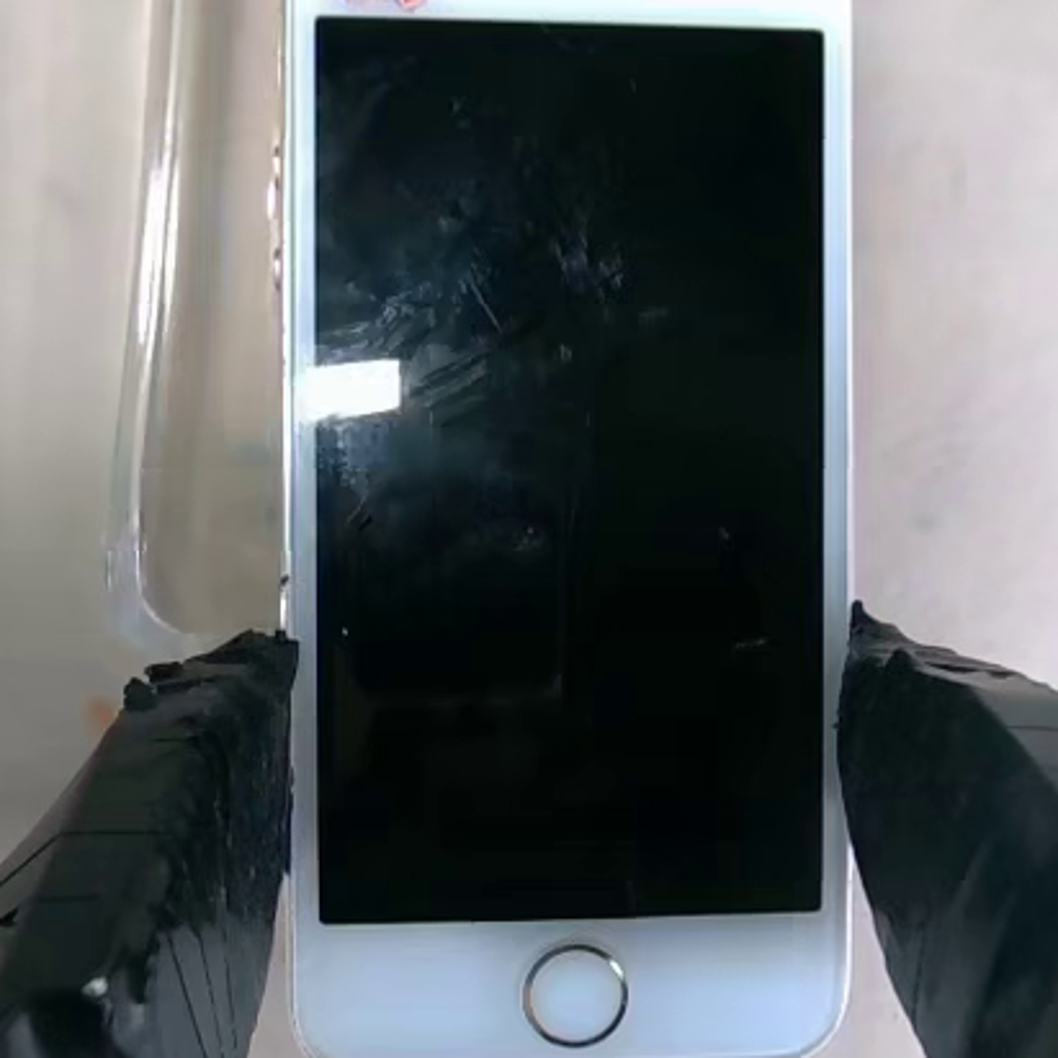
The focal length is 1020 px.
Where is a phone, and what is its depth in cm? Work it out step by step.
Position in the image: (570, 516)
Edge pixels: (289, 526), (845, 526)
Size in the image = 845 - 289 = 556 px
Real size ≈ 5.1 cm
Distance from the camera = focal length * real size / size in the image = 1020 * 5.1 / 556 = 9.4 cm
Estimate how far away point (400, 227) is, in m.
0.092
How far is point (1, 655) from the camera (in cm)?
10.0
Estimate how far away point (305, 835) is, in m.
0.095
